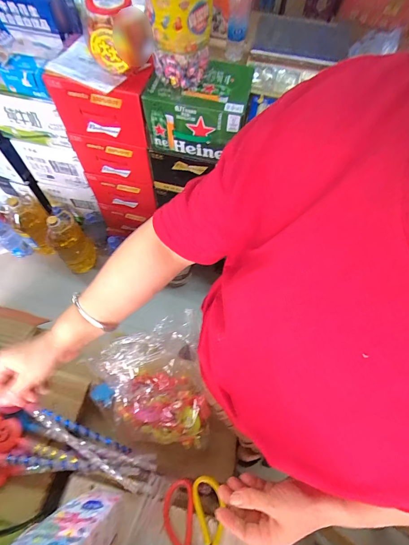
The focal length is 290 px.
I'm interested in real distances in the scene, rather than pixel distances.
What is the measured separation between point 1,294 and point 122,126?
107.5 centimetres

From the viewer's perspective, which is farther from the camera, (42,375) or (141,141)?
(141,141)

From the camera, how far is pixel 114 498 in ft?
1.52

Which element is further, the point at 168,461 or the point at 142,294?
the point at 168,461

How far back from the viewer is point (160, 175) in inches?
39.13

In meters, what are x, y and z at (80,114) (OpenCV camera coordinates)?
(-0.366, -0.468, 0.859)

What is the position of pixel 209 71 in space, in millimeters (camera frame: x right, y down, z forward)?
(14, -552, 797)

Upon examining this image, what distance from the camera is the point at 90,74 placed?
78.0 centimetres

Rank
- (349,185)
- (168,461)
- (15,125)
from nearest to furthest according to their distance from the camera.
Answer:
(349,185) < (168,461) < (15,125)

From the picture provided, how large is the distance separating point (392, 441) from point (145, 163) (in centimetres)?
99.6

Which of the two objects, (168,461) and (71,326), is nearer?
(71,326)

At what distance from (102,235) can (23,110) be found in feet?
1.96

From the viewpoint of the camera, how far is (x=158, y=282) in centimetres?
40.5

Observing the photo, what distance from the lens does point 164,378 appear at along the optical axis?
1.479 feet

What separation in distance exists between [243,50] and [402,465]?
1.25m

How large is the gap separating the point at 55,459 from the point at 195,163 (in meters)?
0.82

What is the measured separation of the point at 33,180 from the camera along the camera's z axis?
133.0 cm

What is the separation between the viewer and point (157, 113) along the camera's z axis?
77.3cm

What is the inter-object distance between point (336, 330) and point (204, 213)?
7.36 inches

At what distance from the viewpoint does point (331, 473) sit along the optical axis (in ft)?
0.80

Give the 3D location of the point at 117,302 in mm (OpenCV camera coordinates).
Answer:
(-117, 40, 392)

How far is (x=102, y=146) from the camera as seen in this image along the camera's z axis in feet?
3.10

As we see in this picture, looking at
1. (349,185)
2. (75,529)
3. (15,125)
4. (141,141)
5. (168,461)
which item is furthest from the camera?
(15,125)
